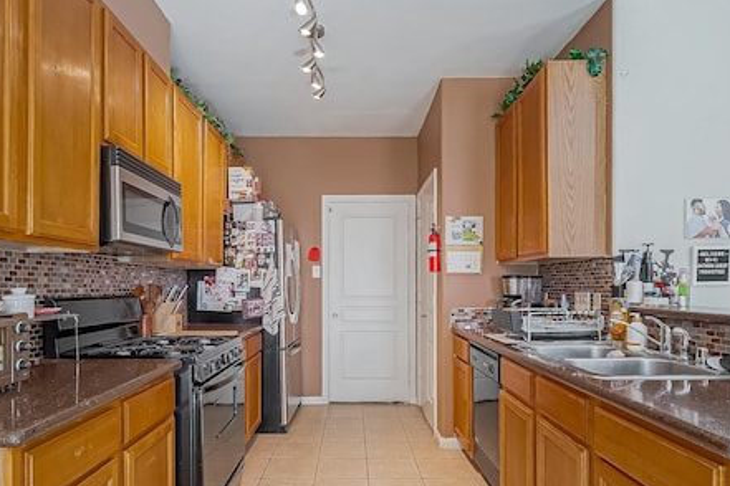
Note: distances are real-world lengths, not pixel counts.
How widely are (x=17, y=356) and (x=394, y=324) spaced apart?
3.80 meters

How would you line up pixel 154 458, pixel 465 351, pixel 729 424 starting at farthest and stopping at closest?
pixel 465 351 → pixel 154 458 → pixel 729 424

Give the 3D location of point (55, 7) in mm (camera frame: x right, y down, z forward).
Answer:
(-1045, -796, 1693)

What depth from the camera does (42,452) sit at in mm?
1199

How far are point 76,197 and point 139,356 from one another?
0.77 m

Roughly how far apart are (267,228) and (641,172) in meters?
2.59

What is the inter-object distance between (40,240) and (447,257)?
2.63 metres

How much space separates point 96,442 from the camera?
1.47 meters

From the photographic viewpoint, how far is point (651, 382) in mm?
1652

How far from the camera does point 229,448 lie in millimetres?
2593

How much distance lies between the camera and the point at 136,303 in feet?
9.77

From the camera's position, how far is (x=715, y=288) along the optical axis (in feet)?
8.67

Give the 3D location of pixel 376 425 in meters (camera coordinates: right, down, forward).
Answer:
(0.09, 1.53, 4.28)

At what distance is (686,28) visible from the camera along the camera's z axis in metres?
2.68

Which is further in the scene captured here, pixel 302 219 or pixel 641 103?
pixel 302 219

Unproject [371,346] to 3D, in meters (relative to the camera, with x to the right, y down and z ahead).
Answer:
(0.06, 1.02, 5.02)

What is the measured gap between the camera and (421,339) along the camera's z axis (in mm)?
4695

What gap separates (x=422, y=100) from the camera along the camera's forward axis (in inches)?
162

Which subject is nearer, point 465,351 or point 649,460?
point 649,460

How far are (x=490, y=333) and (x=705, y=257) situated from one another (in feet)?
3.92

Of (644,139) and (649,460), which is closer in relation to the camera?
(649,460)

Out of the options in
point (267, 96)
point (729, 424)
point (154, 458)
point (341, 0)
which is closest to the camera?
point (729, 424)

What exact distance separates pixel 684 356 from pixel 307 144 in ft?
12.4
